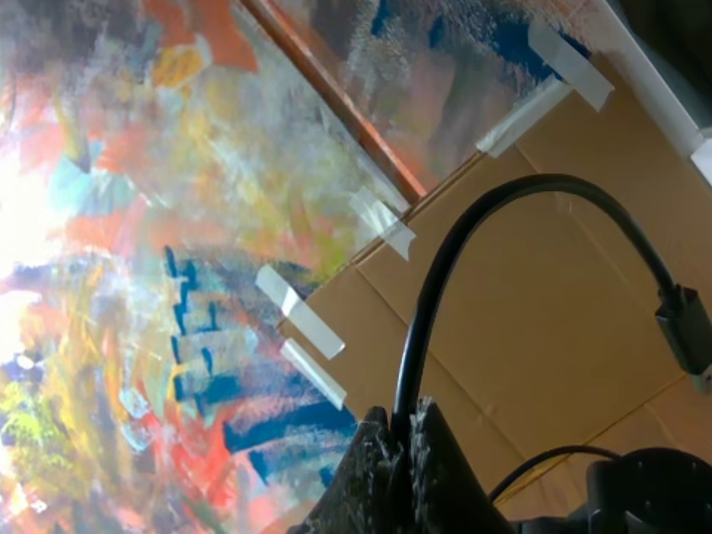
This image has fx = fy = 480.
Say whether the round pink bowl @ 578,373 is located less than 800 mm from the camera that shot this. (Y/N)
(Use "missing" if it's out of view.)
missing
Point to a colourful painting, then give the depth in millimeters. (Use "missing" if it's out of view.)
143,254, 1005 mm
